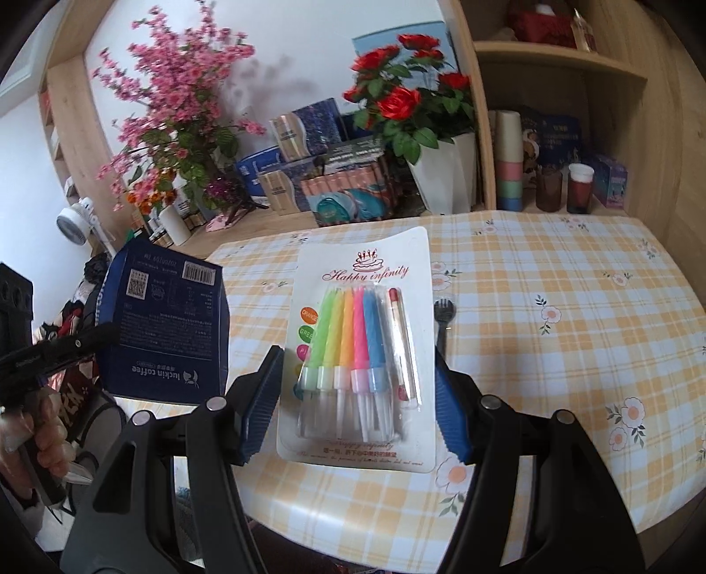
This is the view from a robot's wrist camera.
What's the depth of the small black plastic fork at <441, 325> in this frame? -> Around 13.1 in
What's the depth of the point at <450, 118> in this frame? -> Around 17.6 in
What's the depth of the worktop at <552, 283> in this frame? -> Around 12.7 in
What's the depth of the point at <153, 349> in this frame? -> Around 7.3 in
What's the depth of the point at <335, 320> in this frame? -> Around 4.5 in
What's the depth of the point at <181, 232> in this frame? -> Around 43.6 in
